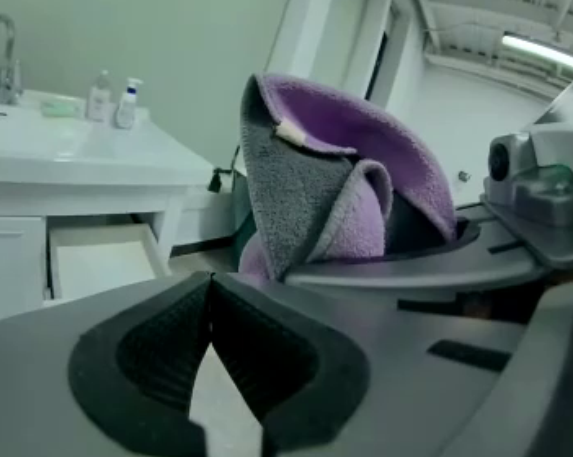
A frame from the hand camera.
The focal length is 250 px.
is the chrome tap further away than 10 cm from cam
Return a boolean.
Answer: true
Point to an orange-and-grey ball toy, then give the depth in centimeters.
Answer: No orange-and-grey ball toy in view, so I can't say.
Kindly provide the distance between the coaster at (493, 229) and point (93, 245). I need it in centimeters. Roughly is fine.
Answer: I don't see any coaster in this image.
